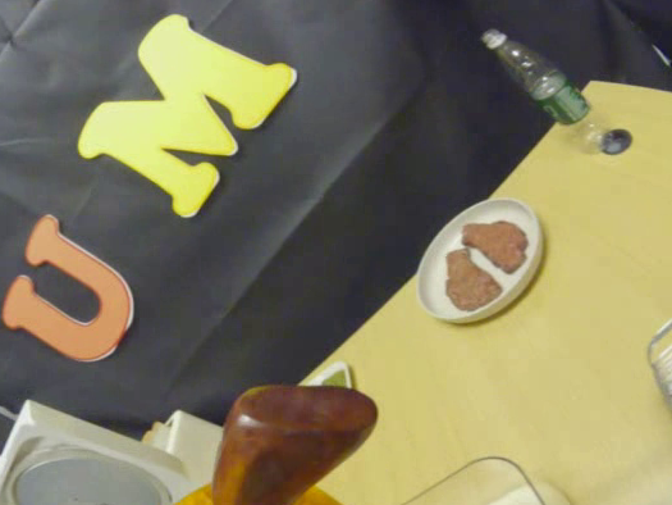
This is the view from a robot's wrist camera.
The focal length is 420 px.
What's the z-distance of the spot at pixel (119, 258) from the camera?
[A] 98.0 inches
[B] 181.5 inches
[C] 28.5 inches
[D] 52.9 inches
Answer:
C
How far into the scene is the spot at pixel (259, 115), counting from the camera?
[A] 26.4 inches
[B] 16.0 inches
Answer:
A
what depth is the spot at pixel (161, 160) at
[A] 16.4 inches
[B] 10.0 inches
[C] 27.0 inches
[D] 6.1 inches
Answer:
C
